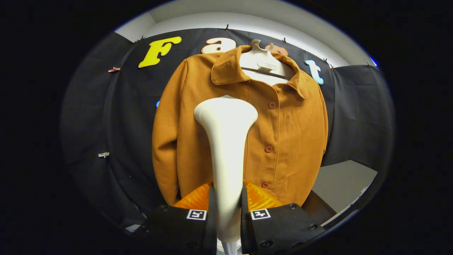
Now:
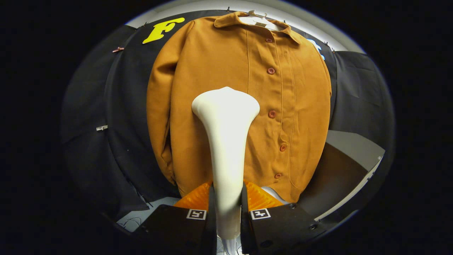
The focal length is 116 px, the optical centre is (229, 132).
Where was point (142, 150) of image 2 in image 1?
[144, 180]
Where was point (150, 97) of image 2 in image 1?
[158, 171]
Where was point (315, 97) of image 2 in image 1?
[308, 161]
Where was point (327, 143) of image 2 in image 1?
[313, 192]
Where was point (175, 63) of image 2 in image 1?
[175, 140]
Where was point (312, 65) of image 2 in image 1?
[312, 125]
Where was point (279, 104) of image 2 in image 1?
[272, 176]
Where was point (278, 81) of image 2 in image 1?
[274, 157]
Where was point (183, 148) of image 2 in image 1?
hidden
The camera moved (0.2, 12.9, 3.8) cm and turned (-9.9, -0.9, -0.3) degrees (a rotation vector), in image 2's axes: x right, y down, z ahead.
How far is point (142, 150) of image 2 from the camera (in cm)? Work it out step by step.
Match in image 1: (144, 180)
Lens distortion: too large to triangulate
Depth ≈ 57.6 cm
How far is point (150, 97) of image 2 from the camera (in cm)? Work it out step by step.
Match in image 1: (158, 171)
Lens distortion: too large to triangulate
Depth ≈ 16.4 cm
